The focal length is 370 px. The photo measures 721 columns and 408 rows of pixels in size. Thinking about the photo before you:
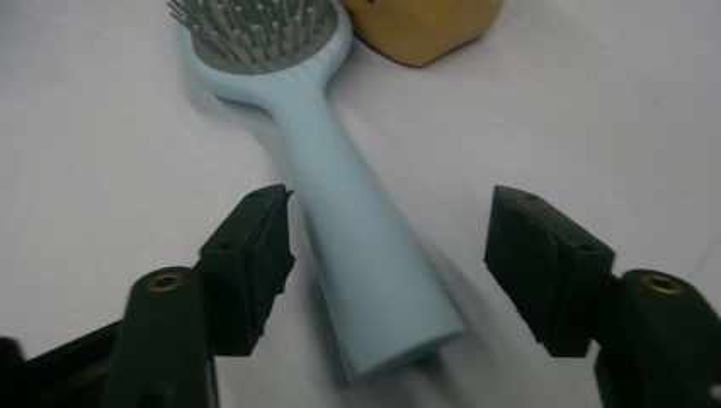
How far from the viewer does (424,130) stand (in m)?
0.149

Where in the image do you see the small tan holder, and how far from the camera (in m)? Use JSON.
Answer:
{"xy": [425, 29], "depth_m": 0.148}

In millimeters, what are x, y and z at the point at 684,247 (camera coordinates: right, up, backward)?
(106, -14, -120)

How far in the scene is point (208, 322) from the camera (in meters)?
0.060

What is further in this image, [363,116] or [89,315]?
[363,116]

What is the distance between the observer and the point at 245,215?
3.14 inches

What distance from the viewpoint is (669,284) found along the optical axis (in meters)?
0.064

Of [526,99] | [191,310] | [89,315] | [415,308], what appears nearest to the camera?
[191,310]

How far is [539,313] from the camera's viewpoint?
76 millimetres

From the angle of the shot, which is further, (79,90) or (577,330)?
(79,90)

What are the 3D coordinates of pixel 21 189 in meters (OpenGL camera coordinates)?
(-0.126, 0.005, -0.137)

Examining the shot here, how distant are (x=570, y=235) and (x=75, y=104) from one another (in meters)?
0.193

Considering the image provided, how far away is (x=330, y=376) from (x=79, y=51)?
0.193 m

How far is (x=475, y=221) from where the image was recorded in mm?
127

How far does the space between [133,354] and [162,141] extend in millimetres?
118

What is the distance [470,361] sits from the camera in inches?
4.07

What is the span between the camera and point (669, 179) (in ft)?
0.441

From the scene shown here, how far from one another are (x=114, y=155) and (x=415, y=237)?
0.396ft

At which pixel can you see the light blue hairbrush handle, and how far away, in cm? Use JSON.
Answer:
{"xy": [357, 230], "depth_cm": 9.6}
